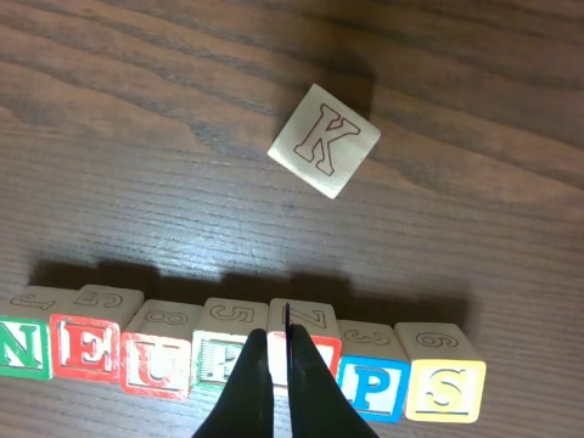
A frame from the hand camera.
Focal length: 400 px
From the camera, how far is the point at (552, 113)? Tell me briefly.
It's 168 millimeters away.

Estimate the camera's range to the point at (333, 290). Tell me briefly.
Roughly 187 millimeters.

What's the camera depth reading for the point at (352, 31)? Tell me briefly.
Looks like 159 millimeters.

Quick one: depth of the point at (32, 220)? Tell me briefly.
178 millimeters or so.

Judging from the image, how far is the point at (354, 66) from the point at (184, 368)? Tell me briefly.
They're about 144 millimeters apart.

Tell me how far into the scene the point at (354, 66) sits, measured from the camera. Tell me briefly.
163 millimeters.

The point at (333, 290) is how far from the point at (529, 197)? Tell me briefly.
Roughly 94 millimeters in a straight line.

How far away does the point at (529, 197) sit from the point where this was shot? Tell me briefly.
Somewhere near 177 millimeters.

